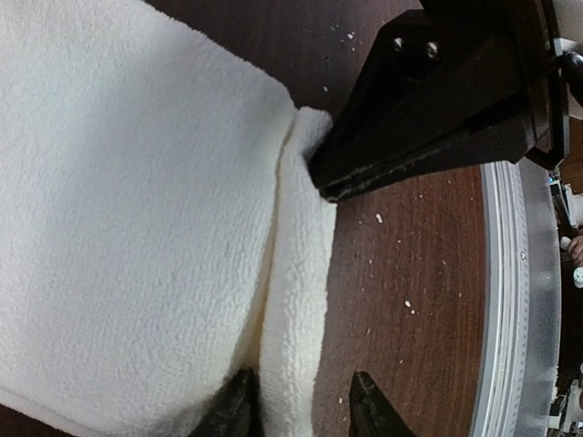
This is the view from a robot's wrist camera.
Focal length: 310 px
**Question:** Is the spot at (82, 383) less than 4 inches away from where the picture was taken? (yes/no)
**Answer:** Yes

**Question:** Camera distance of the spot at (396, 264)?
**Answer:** 6.2 inches

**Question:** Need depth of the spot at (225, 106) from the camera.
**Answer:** 4.0 inches

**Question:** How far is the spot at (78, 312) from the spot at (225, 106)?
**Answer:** 3.2 inches

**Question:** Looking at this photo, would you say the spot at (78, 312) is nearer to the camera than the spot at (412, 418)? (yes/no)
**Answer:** Yes

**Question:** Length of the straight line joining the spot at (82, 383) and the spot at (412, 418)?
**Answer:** 6.7 inches

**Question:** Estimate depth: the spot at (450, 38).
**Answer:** 2.9 inches

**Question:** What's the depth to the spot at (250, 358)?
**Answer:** 3.6 inches

